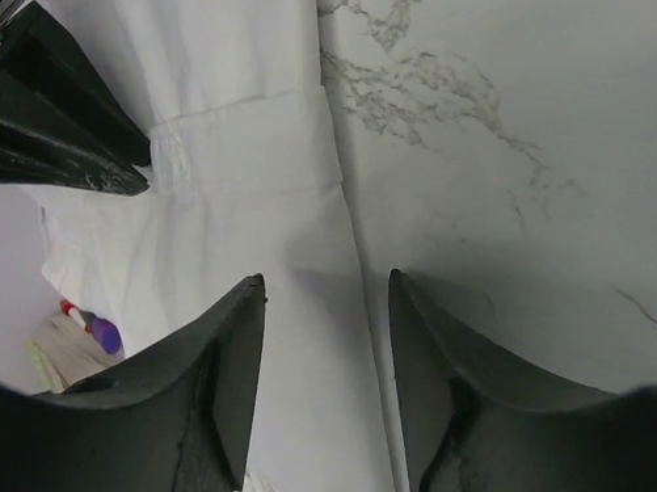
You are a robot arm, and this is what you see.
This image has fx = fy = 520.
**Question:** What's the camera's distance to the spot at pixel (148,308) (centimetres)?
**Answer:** about 28.0 centimetres

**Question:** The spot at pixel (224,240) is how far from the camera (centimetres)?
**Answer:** about 19.7 centimetres

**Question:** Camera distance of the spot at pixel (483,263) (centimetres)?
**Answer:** about 12.8 centimetres

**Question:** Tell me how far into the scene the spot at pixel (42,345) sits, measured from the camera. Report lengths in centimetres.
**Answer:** about 53.6 centimetres

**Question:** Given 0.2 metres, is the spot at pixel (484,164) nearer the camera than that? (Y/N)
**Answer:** Y

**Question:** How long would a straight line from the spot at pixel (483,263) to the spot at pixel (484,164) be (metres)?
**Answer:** about 0.025 metres

